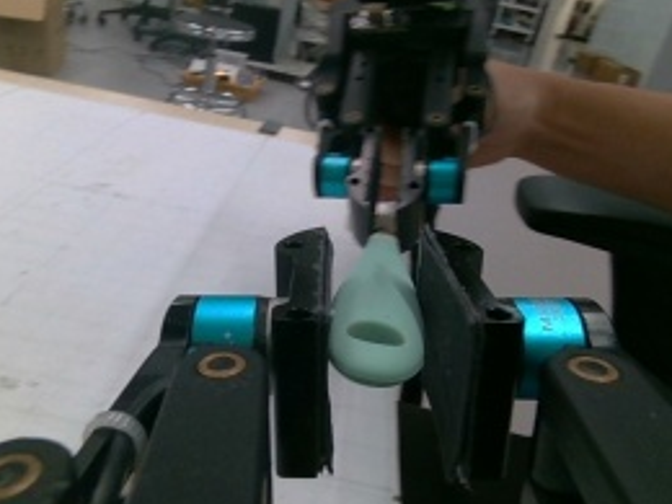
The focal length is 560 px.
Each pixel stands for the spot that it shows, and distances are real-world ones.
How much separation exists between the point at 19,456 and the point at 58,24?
10.429ft

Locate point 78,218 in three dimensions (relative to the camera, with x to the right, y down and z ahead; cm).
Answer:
(-16.3, -2.1, 34.9)

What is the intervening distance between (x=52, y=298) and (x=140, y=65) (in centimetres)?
325.3

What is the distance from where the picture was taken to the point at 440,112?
206 mm

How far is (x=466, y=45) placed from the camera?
0.738 feet

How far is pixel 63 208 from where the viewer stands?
356mm

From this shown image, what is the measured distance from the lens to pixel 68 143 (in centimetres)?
44.8

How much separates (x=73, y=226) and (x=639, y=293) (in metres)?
0.387

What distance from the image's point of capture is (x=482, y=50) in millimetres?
222

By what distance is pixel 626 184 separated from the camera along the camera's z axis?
13.99 inches

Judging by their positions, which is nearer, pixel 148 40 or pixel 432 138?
pixel 432 138

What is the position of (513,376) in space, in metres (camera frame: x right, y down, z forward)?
(0.024, 0.017, 0.077)

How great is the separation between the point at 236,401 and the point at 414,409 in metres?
0.210

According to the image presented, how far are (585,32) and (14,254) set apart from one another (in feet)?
18.720

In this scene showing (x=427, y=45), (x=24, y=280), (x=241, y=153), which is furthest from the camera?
(x=241, y=153)

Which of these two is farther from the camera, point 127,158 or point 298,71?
point 298,71

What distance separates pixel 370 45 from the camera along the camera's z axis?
0.768 ft

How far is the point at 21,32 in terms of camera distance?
8.364 feet

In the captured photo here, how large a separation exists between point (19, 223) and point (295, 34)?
11.959 ft

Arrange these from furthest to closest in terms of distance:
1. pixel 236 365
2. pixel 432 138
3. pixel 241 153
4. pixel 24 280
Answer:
pixel 241 153
pixel 24 280
pixel 432 138
pixel 236 365

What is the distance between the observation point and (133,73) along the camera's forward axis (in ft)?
9.879

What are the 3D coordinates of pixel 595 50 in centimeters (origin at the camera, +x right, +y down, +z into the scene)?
(234.3, -182.1, 510.9)

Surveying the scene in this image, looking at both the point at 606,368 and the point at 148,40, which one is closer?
the point at 606,368
